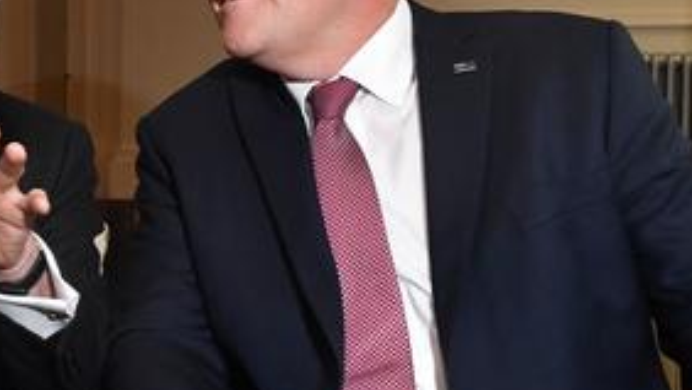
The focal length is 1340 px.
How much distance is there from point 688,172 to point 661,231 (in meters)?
0.08

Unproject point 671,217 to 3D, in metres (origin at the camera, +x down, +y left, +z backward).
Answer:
(0.02, -0.37, -1.60)

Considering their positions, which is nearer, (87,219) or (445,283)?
(445,283)

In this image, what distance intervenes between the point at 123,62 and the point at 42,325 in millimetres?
6222

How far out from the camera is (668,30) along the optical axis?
6.23 metres

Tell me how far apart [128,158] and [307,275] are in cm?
623

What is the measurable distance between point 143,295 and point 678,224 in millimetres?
653

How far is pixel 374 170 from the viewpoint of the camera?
5.61 feet

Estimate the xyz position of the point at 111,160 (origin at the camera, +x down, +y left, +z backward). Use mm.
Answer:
(-201, 1375, -7811)

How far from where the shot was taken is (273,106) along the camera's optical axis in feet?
5.82

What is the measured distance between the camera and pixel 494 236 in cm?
160

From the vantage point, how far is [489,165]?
5.40ft

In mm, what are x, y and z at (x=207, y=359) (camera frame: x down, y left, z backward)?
(208, 175, -1693)

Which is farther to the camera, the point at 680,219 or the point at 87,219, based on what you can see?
the point at 87,219

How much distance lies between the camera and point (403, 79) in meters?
1.76

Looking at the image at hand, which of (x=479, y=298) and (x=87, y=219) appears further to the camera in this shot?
(x=87, y=219)

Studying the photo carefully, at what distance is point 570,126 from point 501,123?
81mm

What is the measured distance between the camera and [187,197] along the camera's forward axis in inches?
67.4

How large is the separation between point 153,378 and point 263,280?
0.19m

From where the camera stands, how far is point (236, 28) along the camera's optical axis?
5.73 ft

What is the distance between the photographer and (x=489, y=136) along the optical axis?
5.45ft
